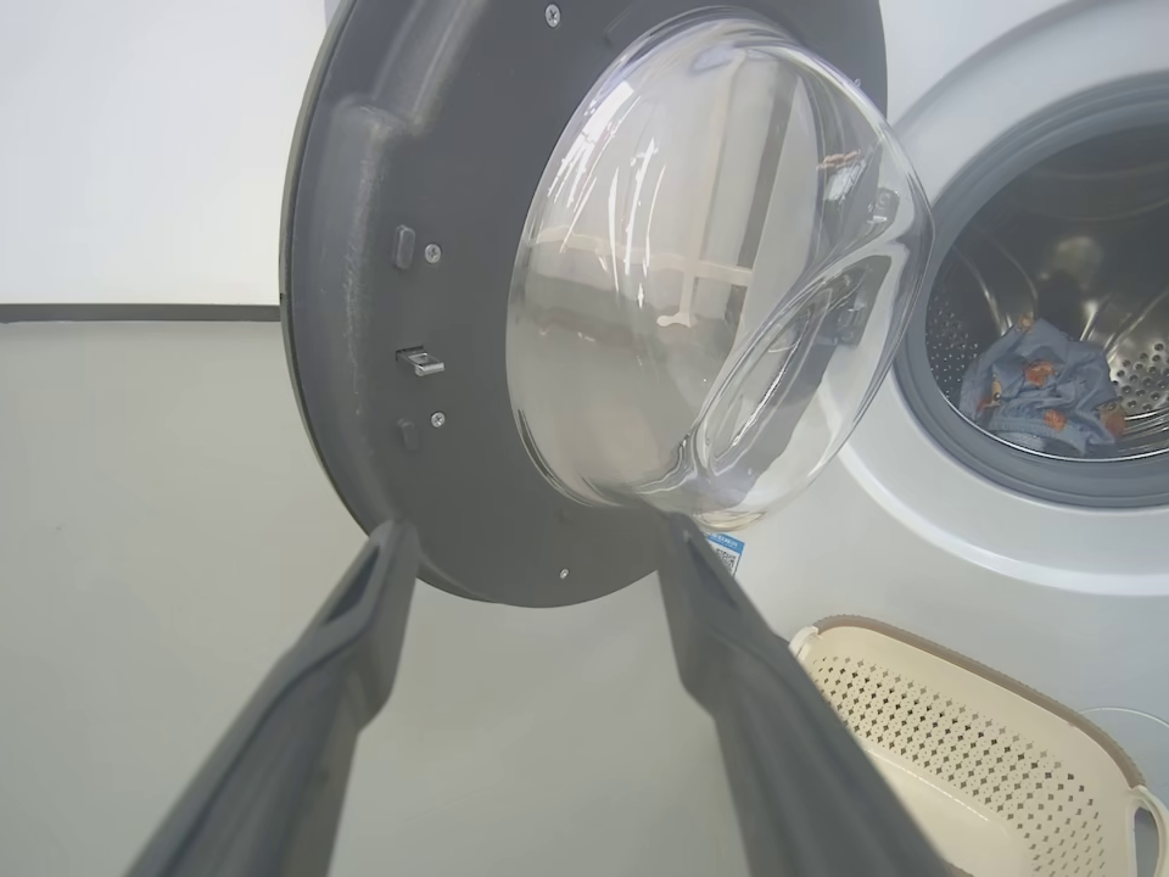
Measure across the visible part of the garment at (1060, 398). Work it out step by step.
Physical span ~ 15.2 cm
Edges: (978, 357), (1123, 430)
Span in the image = sqrt((1123 - 978)**2 + (430 - 357)**2) = 162 px
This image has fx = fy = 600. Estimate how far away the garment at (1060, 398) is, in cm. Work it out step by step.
Depth = focal length * physical span / span in the image = 600 * 15.2 / 162 = 56.3 cm
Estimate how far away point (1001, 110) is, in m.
0.430
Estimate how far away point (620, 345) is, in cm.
28.4
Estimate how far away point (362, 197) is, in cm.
22.1
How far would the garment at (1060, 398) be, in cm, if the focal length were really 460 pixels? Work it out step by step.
Depth = focal length * physical span / span in the image = 460 * 15.2 / 162 = 43.2 cm
